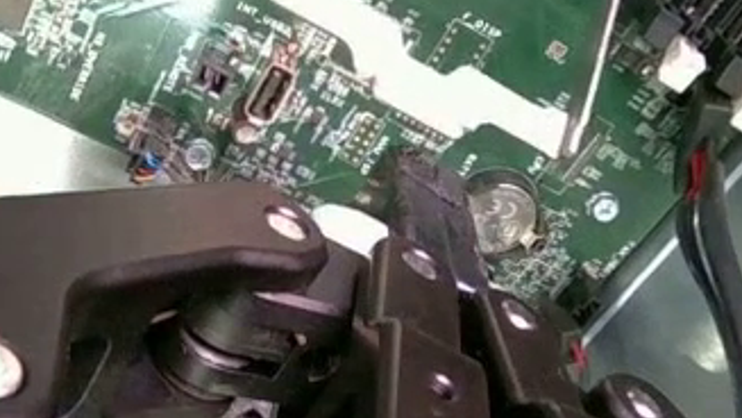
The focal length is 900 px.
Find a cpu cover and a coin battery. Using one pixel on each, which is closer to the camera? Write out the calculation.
Cpu cover: at (366, 17), depth ≈ 14.5 cm
Coin battery: at (511, 212), depth ≈ 22.0 cm
Depths: 14.5 < 22.0
Closer: cpu cover
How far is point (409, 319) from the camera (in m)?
0.11
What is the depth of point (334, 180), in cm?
22.0
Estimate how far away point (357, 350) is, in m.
0.11
